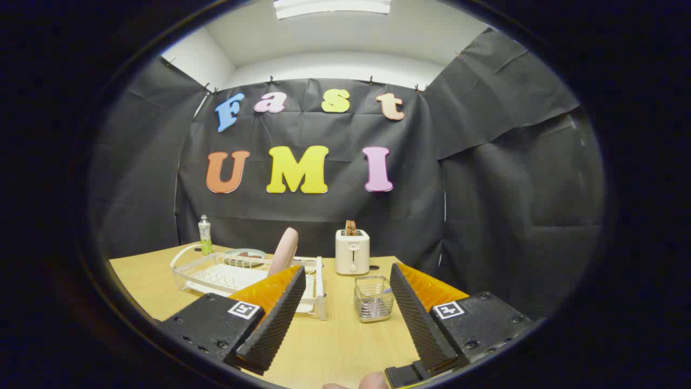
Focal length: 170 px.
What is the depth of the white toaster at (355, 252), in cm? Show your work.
Physical size ≈ 11.6 cm
Edge pixels: (335, 252), (369, 252)
Size in pixels = 369 - 335 = 34 px
Distance = focal length × physical size / size in pixels = 170 × 11.6 / 34 = 58.0 cm
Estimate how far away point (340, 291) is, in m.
0.421
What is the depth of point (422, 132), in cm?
101.0
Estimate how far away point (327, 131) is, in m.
0.962
